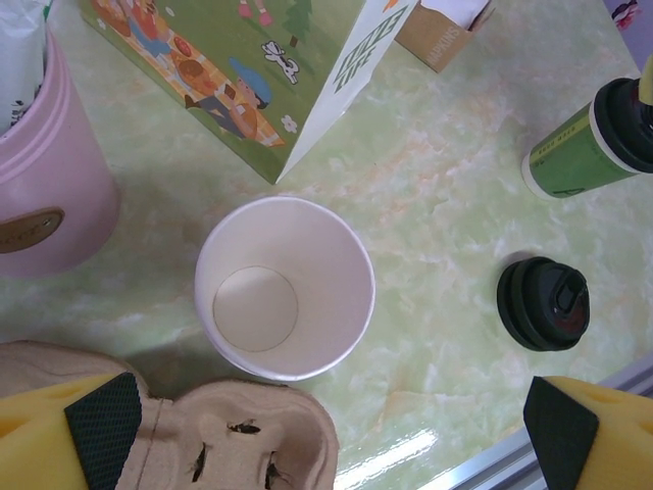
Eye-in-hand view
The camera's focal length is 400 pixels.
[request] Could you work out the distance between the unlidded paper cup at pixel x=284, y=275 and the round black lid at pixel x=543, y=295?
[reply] 234 mm
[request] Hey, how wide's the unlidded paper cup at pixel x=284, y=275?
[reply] 87 mm
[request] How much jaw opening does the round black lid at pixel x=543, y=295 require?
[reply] 89 mm
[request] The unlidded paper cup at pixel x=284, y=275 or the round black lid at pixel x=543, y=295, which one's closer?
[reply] The unlidded paper cup
